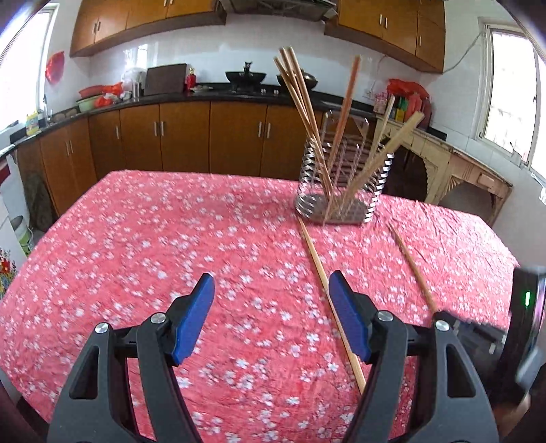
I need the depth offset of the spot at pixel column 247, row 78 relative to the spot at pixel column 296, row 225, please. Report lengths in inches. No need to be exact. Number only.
36
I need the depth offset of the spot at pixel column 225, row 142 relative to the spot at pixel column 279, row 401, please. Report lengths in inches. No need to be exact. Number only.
48
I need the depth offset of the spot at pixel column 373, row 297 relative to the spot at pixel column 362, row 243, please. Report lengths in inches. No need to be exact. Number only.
-3
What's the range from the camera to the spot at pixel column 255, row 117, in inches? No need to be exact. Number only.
49
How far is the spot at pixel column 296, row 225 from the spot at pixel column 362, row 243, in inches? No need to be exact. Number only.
4
